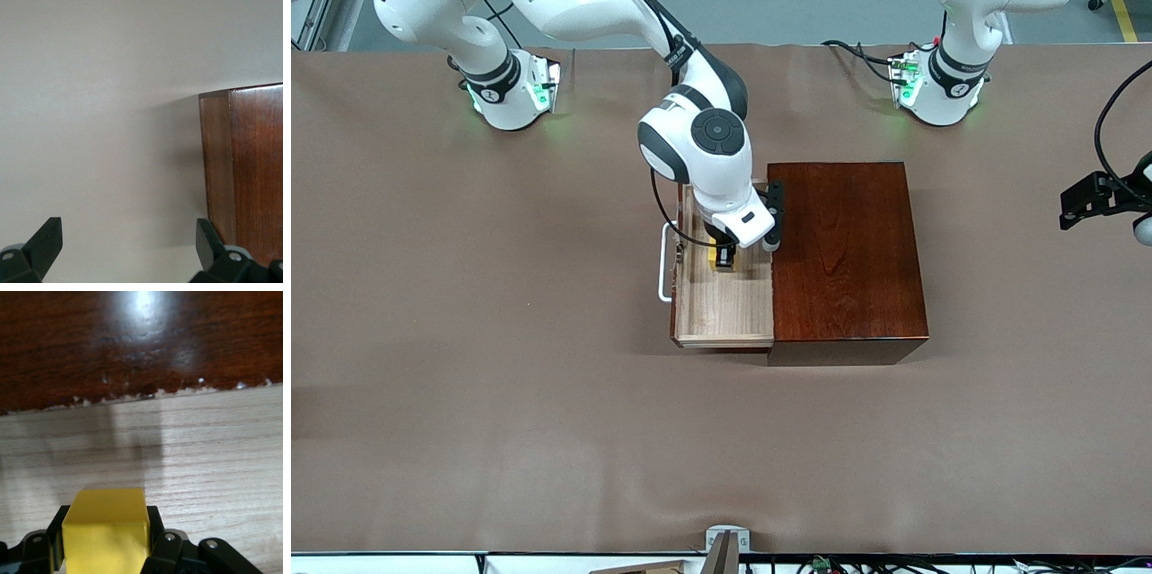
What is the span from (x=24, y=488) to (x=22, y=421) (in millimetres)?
50

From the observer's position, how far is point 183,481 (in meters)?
0.177

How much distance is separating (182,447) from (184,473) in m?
0.020

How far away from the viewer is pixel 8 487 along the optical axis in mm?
162

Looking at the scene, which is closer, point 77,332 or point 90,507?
point 77,332

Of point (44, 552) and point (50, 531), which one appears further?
point (50, 531)

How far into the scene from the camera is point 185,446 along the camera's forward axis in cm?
17.3

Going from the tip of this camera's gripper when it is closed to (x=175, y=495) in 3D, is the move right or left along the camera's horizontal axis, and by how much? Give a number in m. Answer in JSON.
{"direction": "right", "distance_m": 0.050}

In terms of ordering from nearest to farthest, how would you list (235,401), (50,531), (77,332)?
1. (77,332)
2. (50,531)
3. (235,401)

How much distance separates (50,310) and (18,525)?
16.1 centimetres

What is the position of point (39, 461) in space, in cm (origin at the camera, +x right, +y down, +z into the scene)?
(-7.4, 2.1, 16.1)

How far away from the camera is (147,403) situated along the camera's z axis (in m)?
0.164

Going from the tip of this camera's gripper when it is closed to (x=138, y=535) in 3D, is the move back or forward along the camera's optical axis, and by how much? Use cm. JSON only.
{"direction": "back", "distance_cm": 3.7}

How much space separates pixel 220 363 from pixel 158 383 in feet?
0.071

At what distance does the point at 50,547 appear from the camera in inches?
4.19

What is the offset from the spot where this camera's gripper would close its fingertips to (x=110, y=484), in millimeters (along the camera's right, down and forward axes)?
(0, -21, 9)

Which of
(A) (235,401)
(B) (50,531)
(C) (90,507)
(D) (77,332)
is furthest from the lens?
(A) (235,401)

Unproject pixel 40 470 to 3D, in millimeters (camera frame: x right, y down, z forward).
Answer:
(-74, 28, 162)

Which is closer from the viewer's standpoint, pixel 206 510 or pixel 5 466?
pixel 5 466

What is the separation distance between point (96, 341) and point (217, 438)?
12.9cm

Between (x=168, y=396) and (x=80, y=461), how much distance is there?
10.8 centimetres

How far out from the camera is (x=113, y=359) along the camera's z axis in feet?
0.241

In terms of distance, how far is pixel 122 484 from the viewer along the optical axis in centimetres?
17.2

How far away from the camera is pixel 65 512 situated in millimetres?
143

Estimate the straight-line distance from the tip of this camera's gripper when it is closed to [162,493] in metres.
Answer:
0.044

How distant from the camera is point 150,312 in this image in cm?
7.3

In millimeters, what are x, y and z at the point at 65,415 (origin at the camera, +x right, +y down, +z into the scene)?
(-54, -12, 159)
